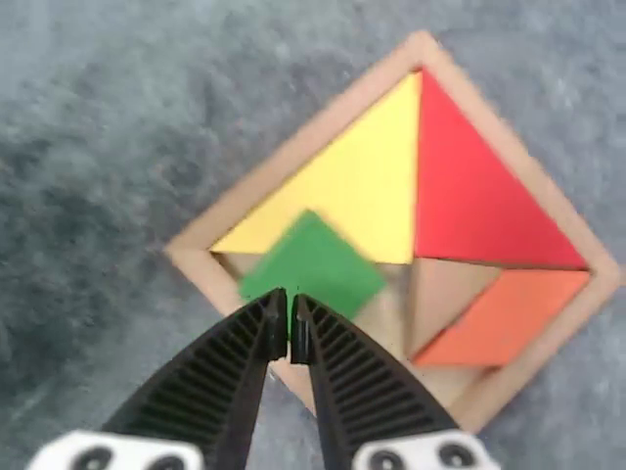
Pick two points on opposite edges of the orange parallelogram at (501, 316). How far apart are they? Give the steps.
Real size ≈ 2.6 cm
Edge pixels: (479, 294), (527, 343)
Apparent size = √((527 − 479)² + (343 − 294)²) = 69 px
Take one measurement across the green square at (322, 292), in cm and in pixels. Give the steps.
Real size ≈ 3.7 cm
Edge pixels: (272, 246), (350, 318)
Apparent size = √((350 − 272)² + (318 − 246)²) = 106 px
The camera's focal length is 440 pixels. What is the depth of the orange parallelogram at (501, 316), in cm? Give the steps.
Distance = focal length × real size ÷ apparent size = 440 × 2.6 ÷ 69 = 16.6 cm
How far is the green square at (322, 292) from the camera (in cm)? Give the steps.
Distance = focal length × real size ÷ apparent size = 440 × 3.7 ÷ 106 = 15.4 cm
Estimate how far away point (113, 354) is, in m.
0.152
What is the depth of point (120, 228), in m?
0.153
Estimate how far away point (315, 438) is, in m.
0.161
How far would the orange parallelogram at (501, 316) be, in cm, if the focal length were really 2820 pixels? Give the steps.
Distance = focal length × real size ÷ apparent size = 2820 × 2.6 ÷ 69 = 106.3 cm
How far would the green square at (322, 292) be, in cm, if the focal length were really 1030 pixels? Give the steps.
Distance = focal length × real size ÷ apparent size = 1030 × 3.7 ÷ 106 = 36.0 cm
